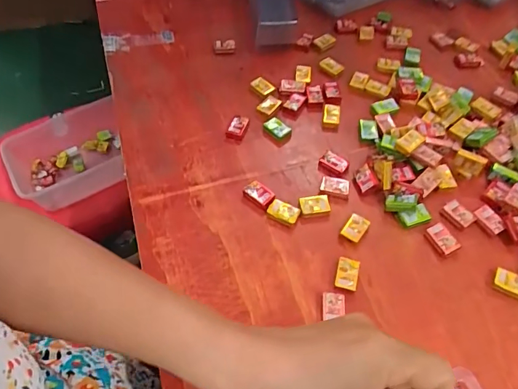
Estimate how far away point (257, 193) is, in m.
0.37
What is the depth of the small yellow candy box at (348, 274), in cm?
33.1
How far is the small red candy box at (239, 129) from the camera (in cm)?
41.9
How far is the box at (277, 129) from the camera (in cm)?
41.9
